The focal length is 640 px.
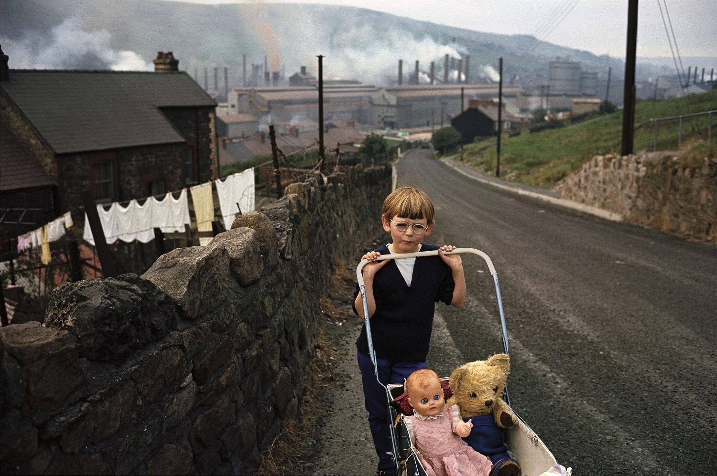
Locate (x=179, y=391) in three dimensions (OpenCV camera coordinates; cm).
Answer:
(-94, 81, 335)

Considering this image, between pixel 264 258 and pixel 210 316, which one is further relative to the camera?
pixel 264 258

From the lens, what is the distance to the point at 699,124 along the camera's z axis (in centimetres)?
2639

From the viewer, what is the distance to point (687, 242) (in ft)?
49.4

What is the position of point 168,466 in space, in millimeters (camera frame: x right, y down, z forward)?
(-948, 1138, 3164)

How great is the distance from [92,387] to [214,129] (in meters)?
32.4

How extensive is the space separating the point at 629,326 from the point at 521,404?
313 cm

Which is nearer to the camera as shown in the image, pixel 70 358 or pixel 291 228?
pixel 70 358

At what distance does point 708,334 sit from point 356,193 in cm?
824

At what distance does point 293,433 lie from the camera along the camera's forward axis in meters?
5.12

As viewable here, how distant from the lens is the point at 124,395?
9.27 feet

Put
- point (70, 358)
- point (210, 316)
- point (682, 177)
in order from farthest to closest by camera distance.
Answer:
point (682, 177), point (210, 316), point (70, 358)

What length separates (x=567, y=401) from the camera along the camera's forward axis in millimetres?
6043

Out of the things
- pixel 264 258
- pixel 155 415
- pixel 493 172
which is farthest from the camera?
pixel 493 172

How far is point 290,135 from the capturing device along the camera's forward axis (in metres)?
78.0

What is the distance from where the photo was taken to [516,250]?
46.0 ft

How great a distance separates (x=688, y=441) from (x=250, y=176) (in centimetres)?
1387

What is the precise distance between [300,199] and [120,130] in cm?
2089

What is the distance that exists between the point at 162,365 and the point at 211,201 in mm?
14943

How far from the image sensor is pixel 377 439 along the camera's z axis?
14.1 feet

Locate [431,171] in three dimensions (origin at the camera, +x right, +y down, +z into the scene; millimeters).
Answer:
(6379, -5818, 55250)

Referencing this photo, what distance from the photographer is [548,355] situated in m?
7.29

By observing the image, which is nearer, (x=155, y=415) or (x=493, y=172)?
(x=155, y=415)
